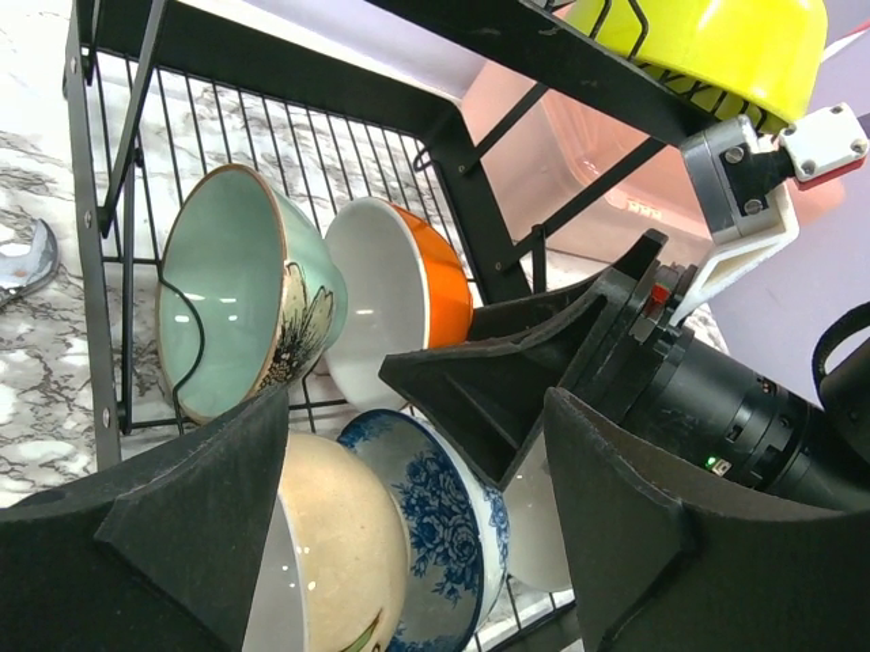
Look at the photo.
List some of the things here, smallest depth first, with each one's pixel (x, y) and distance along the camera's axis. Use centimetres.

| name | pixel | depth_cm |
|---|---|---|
| white bowl | [333, 577] | 16.9 |
| blue and white bowl | [457, 524] | 24.6 |
| light green bowl | [268, 296] | 25.8 |
| orange and white bowl | [374, 208] | 28.0 |
| black metal dish rack | [152, 87] | 35.9 |
| pink plastic container | [560, 146] | 46.1 |

